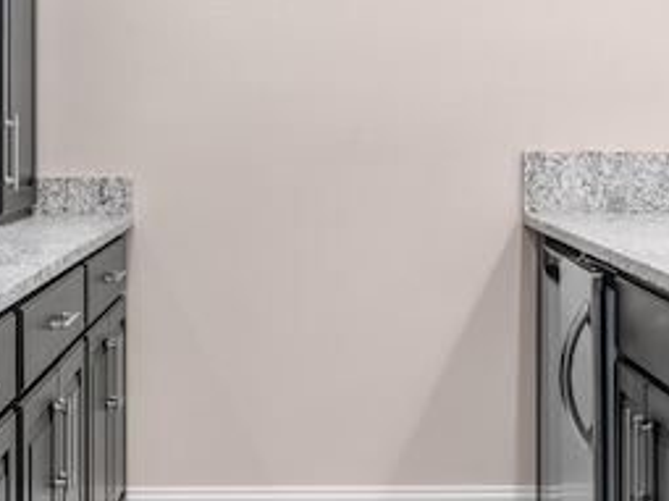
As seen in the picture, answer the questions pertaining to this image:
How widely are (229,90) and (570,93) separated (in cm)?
88

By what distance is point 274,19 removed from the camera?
3.24 meters

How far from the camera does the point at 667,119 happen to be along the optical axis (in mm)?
3286

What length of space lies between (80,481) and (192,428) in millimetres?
769

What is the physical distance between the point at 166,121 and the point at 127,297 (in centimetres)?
46

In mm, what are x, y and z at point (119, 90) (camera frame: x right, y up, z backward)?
(-550, 410, -3243)

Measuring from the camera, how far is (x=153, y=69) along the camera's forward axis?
3.24 m

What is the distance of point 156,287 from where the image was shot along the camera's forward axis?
3.30 m

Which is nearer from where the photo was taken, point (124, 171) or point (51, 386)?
point (51, 386)

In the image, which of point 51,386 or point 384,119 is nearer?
point 51,386

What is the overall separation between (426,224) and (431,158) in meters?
0.17

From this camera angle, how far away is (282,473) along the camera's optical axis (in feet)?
11.0

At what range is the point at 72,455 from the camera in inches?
97.4

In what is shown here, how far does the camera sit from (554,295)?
291 centimetres

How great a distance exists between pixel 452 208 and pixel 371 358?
1.44 feet

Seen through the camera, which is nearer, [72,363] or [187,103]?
[72,363]

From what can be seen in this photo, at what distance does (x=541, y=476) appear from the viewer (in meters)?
3.16

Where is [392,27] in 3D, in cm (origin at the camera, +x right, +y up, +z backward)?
(15, 57, -325)

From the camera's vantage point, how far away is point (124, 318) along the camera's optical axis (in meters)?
3.23

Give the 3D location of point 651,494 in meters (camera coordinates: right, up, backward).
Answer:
(0.53, -0.41, -2.17)

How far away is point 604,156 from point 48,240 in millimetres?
1473
